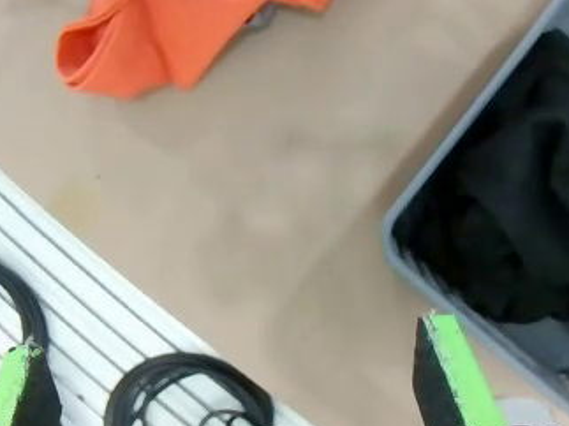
closer: the spot at x=432, y=2 or the spot at x=490, y=425 = spot at x=490, y=425
the spot at x=397, y=206 vs the spot at x=374, y=131 nearer camera = spot at x=397, y=206
far object the spot at x=180, y=296 vs the spot at x=400, y=242 = spot at x=180, y=296
the spot at x=400, y=242 to the spot at x=296, y=118 straight line (mm) = 129
lens-to-spot at x=296, y=118 distance (mm) = 485
the spot at x=397, y=206 ↔ the spot at x=490, y=425 distance (mm) = 259
